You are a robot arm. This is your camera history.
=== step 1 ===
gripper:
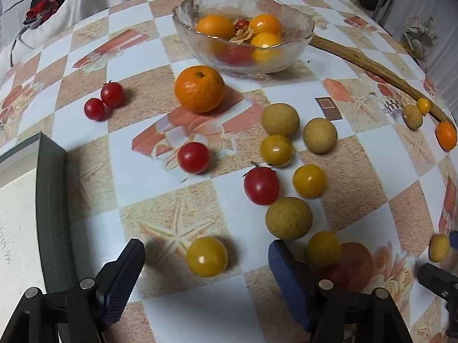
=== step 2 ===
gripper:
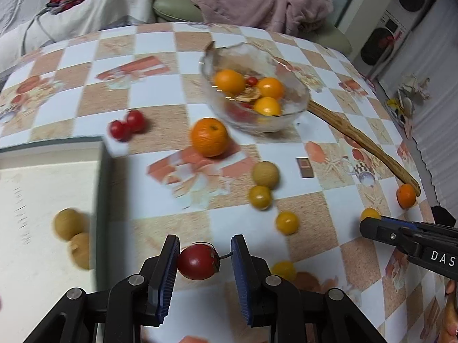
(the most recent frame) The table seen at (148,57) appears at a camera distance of 0.259 meters.
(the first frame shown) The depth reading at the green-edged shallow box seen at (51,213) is 0.112 meters.
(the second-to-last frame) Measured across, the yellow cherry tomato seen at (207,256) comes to 0.023 meters.
